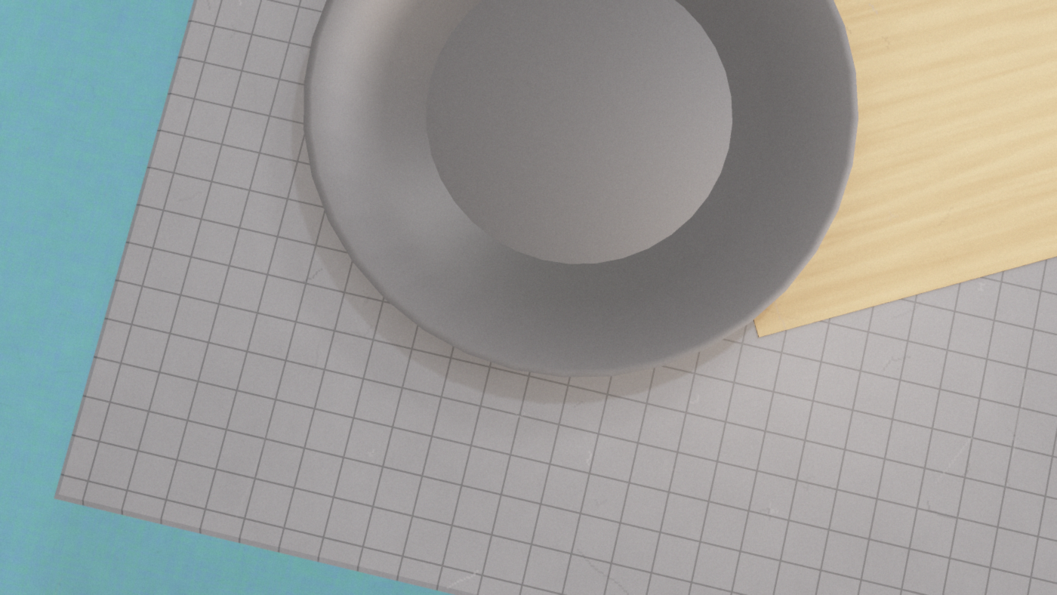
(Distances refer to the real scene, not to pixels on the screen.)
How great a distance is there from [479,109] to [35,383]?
0.940 m

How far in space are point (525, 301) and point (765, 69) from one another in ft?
0.398

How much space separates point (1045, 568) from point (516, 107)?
24.9cm

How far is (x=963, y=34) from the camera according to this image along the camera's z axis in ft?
1.683

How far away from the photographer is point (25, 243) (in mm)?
1337

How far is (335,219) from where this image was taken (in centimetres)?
48.4

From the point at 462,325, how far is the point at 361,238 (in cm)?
4.7

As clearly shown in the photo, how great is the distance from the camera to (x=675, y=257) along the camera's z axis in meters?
0.494

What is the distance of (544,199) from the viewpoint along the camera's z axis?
0.501 metres

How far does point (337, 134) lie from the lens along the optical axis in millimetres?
492

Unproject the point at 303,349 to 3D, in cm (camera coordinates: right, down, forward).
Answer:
(-8.1, 1.9, 49.9)

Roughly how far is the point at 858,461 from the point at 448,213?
0.171 meters

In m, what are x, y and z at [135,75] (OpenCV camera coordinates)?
(-0.386, -0.218, 1.361)

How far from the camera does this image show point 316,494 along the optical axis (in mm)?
491

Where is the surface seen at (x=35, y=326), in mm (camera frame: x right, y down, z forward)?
(-472, 28, 1325)

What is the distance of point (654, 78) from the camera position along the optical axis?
507mm

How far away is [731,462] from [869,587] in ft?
0.210

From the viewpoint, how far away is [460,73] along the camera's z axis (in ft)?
1.667
